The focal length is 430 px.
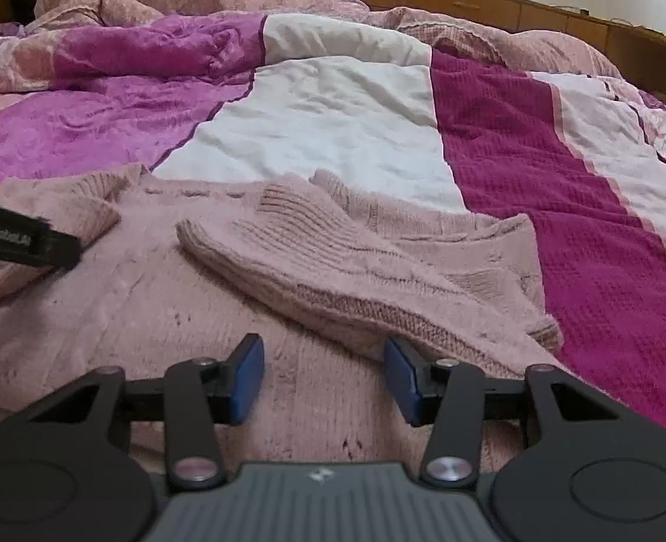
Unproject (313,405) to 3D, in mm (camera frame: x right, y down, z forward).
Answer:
(-7, 52, 162)

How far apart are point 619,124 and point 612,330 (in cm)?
48.0

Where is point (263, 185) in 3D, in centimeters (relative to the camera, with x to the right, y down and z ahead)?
(-5.7, -7.0, 34.7)

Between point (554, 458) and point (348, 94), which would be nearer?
point (554, 458)

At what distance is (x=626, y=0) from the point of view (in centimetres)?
184.7

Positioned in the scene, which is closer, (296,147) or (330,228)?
(330,228)

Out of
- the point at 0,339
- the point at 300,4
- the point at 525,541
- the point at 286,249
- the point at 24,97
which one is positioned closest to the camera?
the point at 525,541

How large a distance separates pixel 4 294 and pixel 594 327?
1.108ft

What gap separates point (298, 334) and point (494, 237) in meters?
0.170

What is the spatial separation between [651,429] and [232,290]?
0.594 ft

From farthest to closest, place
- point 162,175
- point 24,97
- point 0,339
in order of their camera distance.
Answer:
point 24,97 → point 162,175 → point 0,339

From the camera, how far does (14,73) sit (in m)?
0.606

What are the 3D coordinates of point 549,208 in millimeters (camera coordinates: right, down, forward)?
(194, -53, 351)

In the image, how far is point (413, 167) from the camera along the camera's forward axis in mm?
406

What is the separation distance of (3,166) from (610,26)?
8.004 ft

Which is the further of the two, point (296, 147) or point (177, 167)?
point (296, 147)

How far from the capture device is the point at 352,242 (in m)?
0.253

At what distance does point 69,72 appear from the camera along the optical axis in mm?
607

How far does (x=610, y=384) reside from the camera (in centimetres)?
19.4

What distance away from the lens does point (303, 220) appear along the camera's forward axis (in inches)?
10.16

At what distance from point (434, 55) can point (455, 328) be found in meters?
0.607

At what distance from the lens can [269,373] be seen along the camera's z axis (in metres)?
0.169

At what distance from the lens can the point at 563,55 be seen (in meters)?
0.808
